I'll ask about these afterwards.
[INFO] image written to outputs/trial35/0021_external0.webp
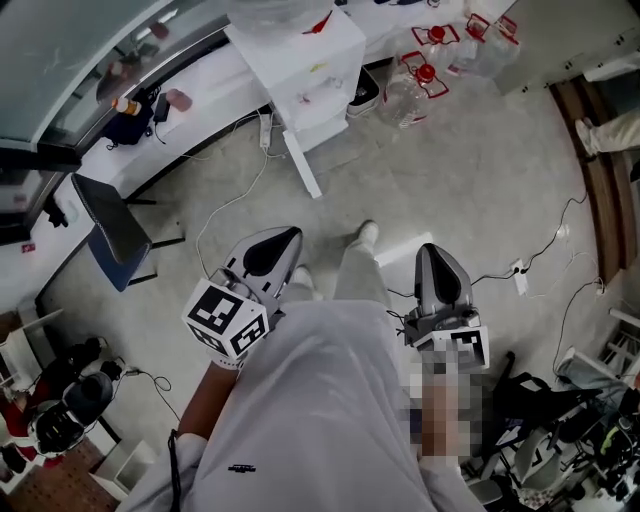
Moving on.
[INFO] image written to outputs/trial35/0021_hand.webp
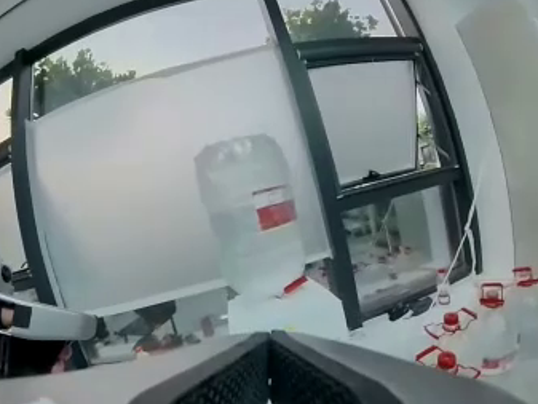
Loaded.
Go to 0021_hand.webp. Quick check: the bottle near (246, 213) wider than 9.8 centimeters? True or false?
true

